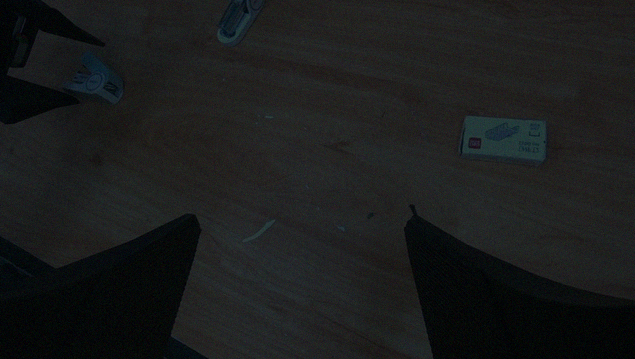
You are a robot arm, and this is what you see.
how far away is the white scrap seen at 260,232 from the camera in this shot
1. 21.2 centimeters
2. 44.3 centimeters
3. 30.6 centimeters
3
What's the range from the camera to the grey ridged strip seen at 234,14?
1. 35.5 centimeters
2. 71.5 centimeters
1
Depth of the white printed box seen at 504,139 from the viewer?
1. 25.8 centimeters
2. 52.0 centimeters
1
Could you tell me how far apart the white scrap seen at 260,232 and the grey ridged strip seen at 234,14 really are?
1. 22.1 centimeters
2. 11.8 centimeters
1
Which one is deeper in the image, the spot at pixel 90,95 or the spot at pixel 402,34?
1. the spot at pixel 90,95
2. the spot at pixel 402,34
1
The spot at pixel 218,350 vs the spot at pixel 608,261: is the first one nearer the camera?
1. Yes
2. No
2
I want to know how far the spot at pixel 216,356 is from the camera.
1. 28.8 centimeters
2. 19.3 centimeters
1
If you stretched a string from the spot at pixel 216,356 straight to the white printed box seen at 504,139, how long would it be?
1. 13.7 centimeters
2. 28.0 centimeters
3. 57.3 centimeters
2
